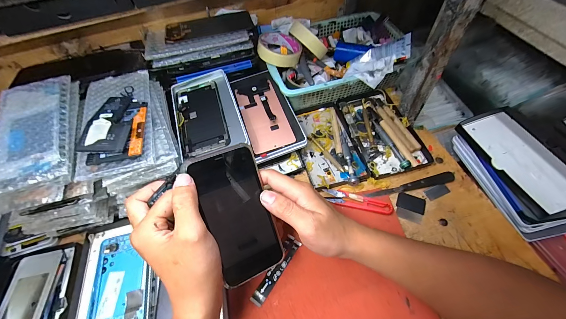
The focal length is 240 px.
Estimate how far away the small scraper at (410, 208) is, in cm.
37.2
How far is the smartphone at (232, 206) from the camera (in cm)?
27.2
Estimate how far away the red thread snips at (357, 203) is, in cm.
36.9
